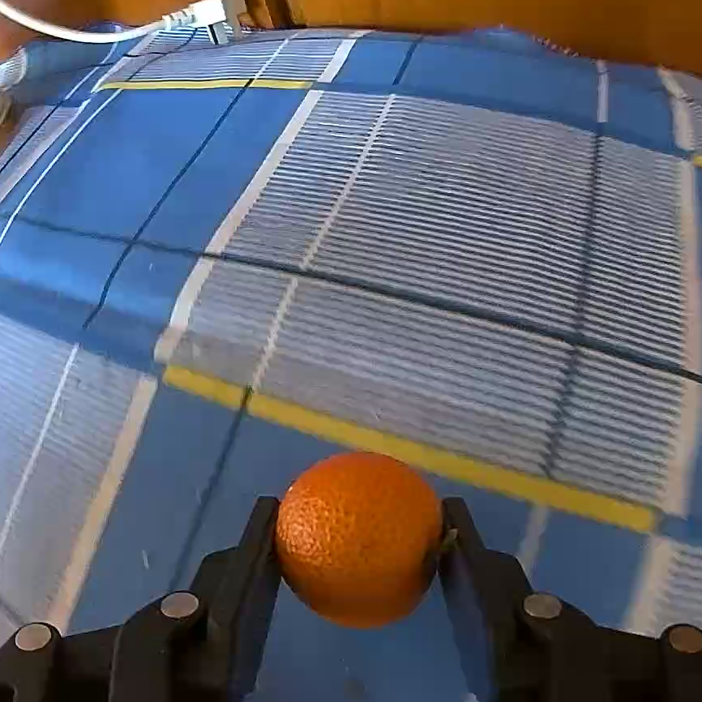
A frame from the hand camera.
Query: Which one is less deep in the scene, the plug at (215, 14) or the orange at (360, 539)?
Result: The orange
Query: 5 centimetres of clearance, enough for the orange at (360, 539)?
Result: Yes
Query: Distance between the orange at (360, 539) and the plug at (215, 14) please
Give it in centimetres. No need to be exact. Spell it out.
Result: Thirty centimetres
